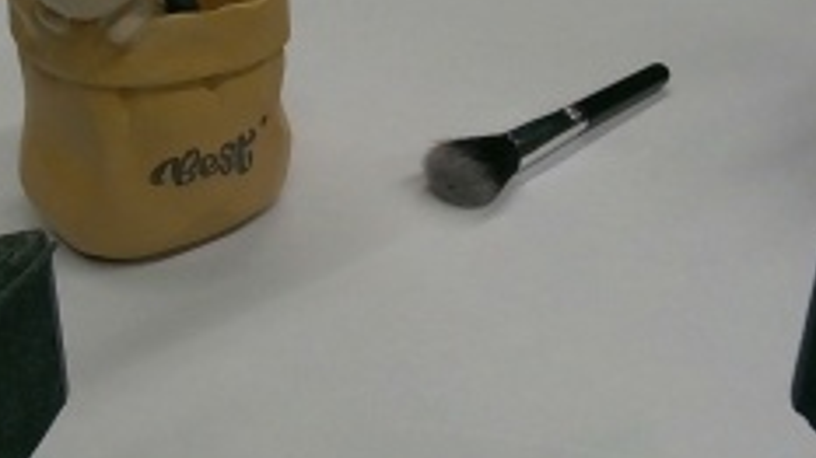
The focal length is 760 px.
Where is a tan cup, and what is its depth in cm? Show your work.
Position in the image: (155, 124)
Edge pixels: (27, 103), (282, 86)
Size in pixels = √((282 - 27)² + (103 - 86)²) = 256 px
Real size ≈ 7.2 cm
Distance from the camera = focal length × real size / size in pixels = 760 × 7.2 / 256 = 21.4 cm
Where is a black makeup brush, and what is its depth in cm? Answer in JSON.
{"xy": [471, 166], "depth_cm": 26.2}
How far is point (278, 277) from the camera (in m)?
0.233
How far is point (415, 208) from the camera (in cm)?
26.8
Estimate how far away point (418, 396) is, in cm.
20.2
